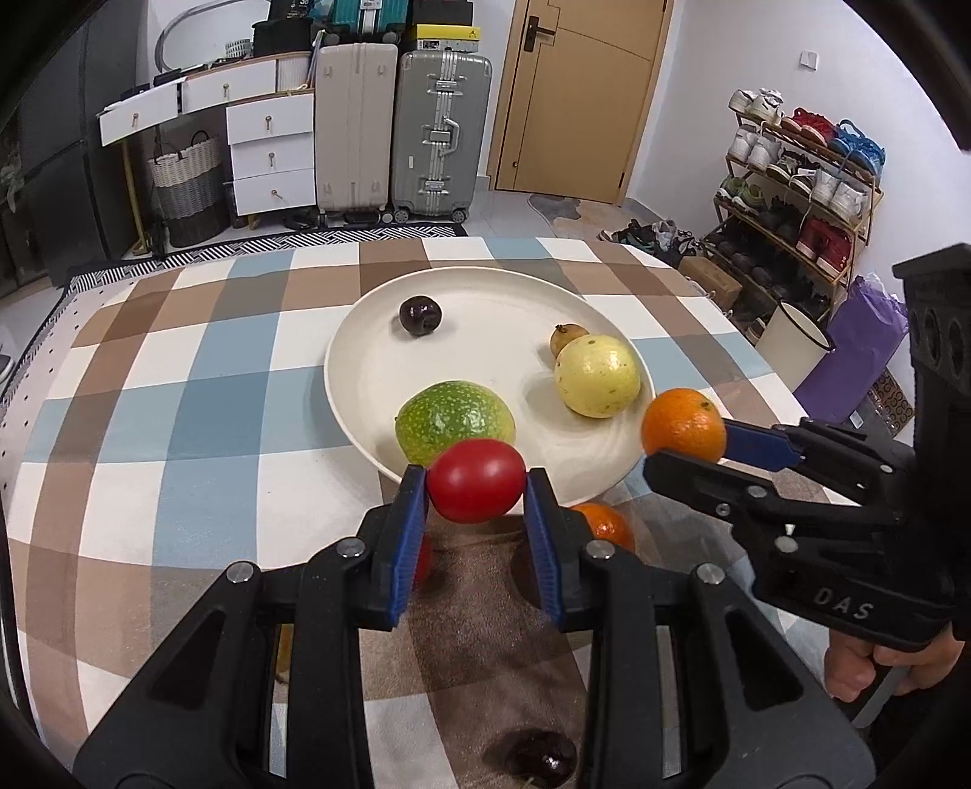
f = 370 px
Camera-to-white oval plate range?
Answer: 27.5 cm
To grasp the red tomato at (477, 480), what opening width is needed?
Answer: 3.1 cm
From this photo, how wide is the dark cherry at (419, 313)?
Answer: 2.7 cm
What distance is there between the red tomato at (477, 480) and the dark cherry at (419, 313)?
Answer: 15.4 cm
